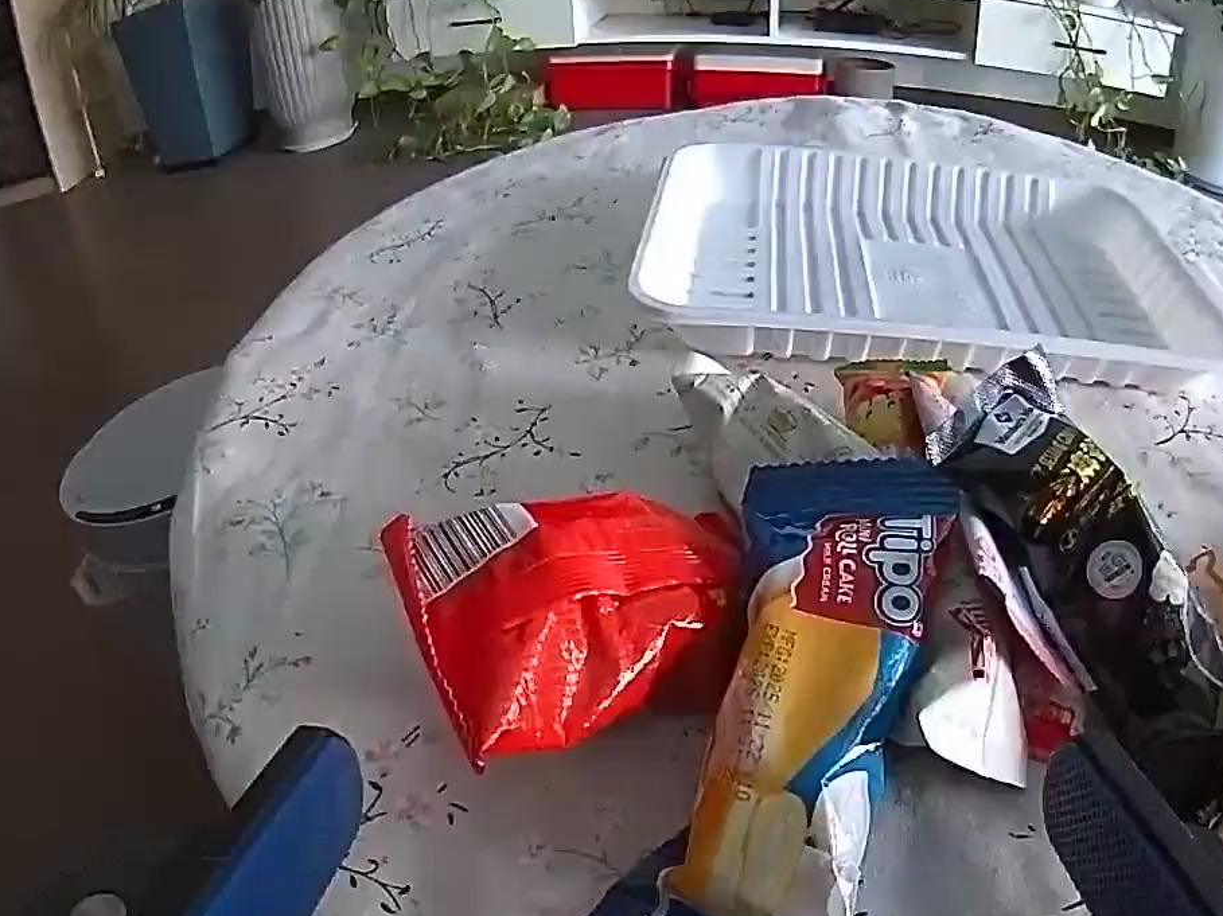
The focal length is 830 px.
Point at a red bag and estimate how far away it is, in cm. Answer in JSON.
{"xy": [567, 623], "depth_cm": 15.9}
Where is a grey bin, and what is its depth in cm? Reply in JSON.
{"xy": [136, 475], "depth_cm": 54.8}
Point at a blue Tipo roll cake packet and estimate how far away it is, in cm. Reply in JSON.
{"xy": [795, 717], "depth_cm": 15.6}
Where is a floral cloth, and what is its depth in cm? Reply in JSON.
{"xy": [486, 314], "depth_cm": 38.3}
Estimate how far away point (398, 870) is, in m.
0.185
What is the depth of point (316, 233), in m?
1.623
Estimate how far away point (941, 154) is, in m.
0.549
